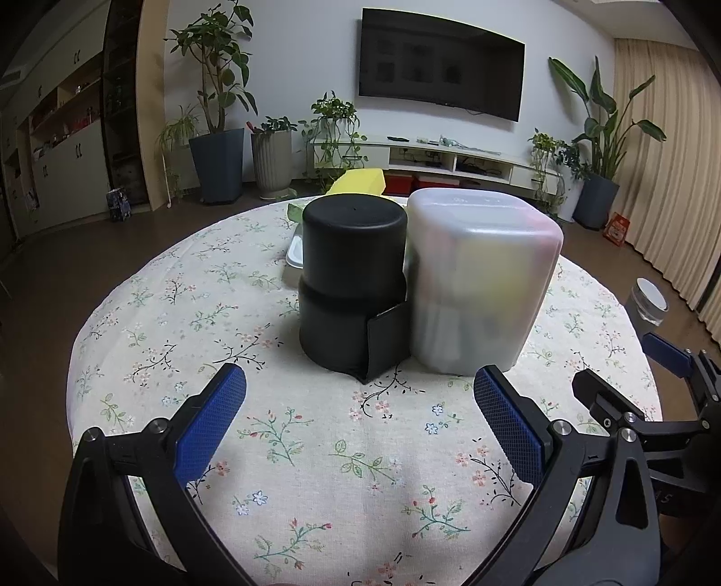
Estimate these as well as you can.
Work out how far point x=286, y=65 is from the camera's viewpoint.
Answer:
around 150.9 centimetres
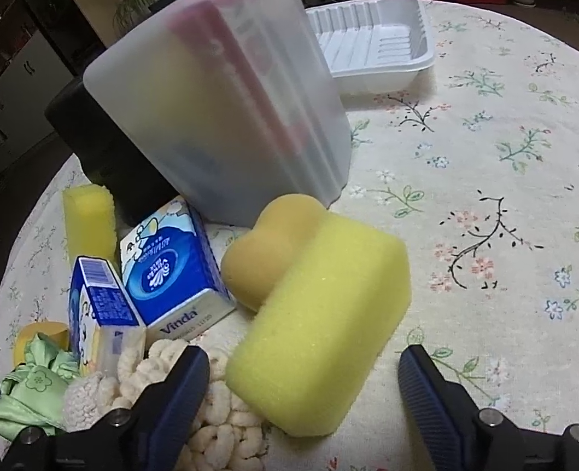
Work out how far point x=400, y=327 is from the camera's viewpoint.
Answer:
around 12.7 centimetres
